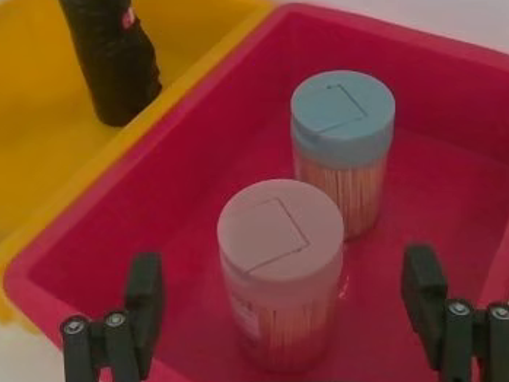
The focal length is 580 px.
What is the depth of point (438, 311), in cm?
15.0
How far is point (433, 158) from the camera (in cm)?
35.9
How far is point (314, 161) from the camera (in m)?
0.282
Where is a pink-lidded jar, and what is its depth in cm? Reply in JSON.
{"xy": [279, 229], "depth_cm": 23.1}
